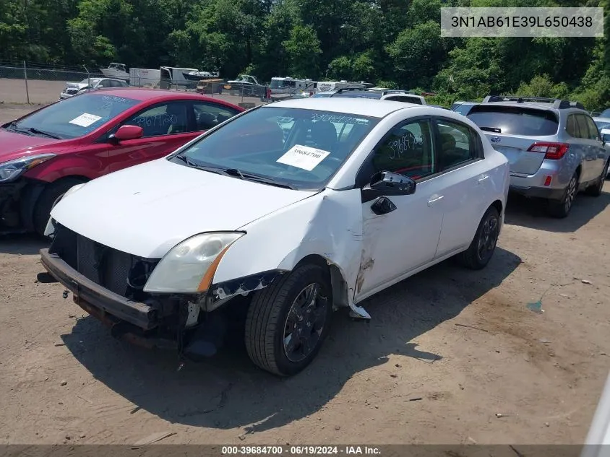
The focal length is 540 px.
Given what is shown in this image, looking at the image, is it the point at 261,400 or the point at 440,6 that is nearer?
the point at 261,400

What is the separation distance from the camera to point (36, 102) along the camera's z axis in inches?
991

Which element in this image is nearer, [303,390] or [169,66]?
[303,390]

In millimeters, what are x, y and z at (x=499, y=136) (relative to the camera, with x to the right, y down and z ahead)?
(2936, -1384, 8119)

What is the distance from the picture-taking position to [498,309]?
4.93 m

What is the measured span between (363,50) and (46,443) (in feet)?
195

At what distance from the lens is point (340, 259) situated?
3531mm

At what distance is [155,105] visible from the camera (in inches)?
255

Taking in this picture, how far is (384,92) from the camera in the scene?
1573cm

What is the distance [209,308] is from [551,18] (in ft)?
125

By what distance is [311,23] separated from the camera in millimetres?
61313

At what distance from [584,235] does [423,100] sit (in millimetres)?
7573

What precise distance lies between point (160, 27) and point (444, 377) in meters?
64.4

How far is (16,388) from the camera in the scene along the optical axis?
3272 mm

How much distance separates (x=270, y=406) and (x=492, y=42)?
41651 millimetres

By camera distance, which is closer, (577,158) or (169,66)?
(577,158)

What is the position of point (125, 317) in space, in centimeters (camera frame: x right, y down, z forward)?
(-100, 50, 301)

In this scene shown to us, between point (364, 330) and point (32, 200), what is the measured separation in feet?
11.7

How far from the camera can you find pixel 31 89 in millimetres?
28678

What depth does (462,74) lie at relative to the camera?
40.1 meters

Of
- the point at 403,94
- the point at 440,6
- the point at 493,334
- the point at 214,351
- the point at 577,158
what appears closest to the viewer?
the point at 214,351

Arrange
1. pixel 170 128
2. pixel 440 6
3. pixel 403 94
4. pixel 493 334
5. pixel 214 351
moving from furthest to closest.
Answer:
pixel 440 6 > pixel 403 94 > pixel 170 128 > pixel 493 334 > pixel 214 351

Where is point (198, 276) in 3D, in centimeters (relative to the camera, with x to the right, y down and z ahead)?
(-58, 26, 291)
